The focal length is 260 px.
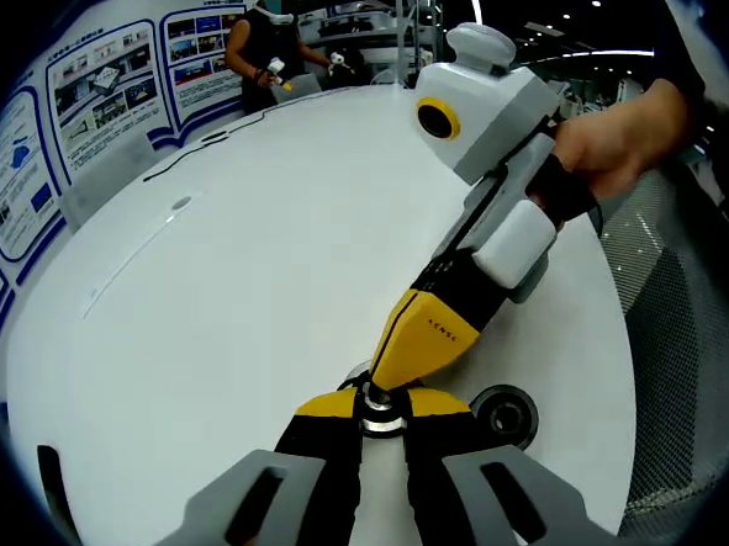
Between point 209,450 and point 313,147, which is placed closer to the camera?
point 209,450

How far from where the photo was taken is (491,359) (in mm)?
146

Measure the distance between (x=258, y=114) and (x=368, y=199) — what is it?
100.5 centimetres

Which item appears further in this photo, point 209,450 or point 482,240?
point 209,450

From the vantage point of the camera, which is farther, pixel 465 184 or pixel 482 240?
pixel 465 184

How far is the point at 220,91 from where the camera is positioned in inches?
65.45

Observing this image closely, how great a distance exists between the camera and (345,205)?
282 mm

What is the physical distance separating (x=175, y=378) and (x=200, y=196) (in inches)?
12.63

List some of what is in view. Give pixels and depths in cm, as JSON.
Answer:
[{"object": "wheel", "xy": [378, 409], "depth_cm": 11.8}]

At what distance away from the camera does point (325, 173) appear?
1.148 feet

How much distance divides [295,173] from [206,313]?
0.253 meters

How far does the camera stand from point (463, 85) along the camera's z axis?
0.303 feet

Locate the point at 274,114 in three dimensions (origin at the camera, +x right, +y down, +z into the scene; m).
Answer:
(-0.354, -0.610, 0.829)

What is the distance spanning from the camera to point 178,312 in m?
0.193

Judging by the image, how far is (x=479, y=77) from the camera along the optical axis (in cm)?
8.9

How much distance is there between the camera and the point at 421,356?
9.7 cm

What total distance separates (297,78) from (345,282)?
5.242 ft

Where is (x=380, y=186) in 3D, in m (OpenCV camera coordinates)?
(0.019, -0.106, 0.307)
